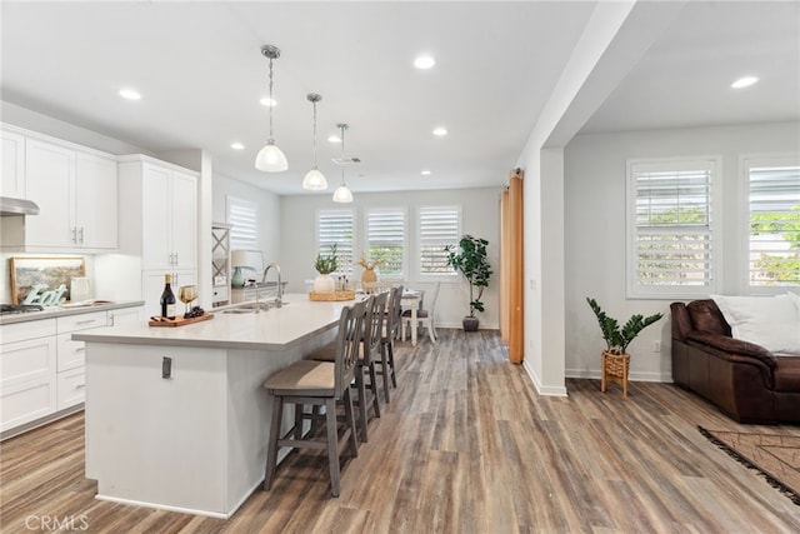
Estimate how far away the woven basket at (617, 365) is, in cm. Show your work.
Opposite edges: (602, 364), (629, 364)
Real span ≈ 26.6 cm
Span in pixels = 629 - 602 = 27 px
Focal length ≈ 370 px
Depth = focal length × real span / span in pixels = 370 × 26.6 / 27 = 364.5 cm
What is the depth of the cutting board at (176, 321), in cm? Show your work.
Opposite edges: (148, 322), (213, 318)
Real span ≈ 39.0 cm
Span in pixels = √((213 - 148)² + (322 - 318)²) = 65 px
Depth = focal length × real span / span in pixels = 370 × 39.0 / 65 = 222.0 cm
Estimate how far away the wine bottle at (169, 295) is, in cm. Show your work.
Opposite edges: (168, 273), (168, 318)
Real span ≈ 27.5 cm
Span in pixels = 318 - 273 = 45 px
Depth = focal length × real span / span in pixels = 370 × 27.5 / 45 = 226.1 cm
